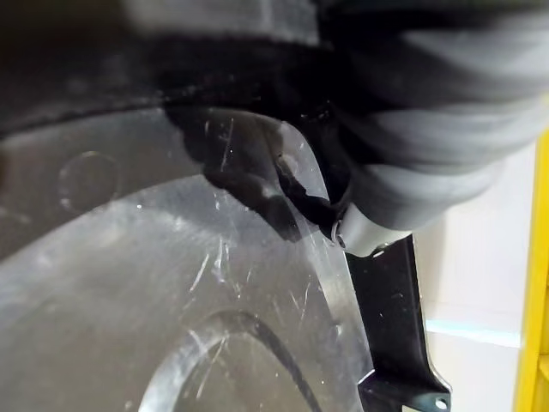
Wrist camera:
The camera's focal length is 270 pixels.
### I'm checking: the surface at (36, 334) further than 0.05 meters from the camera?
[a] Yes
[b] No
a

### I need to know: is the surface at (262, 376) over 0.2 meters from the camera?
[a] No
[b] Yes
a

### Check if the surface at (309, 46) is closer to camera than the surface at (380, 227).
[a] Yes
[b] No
a

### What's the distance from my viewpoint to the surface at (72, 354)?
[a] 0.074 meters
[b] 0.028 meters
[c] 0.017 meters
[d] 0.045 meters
a

